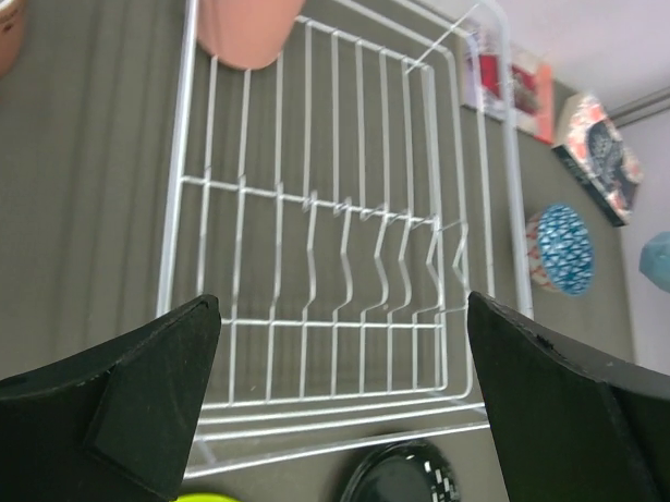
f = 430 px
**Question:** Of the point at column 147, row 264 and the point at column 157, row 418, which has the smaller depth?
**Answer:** The point at column 157, row 418.

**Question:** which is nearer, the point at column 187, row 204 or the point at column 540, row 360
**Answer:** The point at column 540, row 360.

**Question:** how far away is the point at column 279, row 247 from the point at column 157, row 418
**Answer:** Approximately 280 millimeters.

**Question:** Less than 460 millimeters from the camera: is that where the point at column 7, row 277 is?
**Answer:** Yes.

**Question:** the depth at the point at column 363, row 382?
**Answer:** Approximately 404 millimeters.

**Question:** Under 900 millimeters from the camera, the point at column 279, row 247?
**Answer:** Yes.

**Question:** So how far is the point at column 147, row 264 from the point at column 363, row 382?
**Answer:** Approximately 220 millimeters.

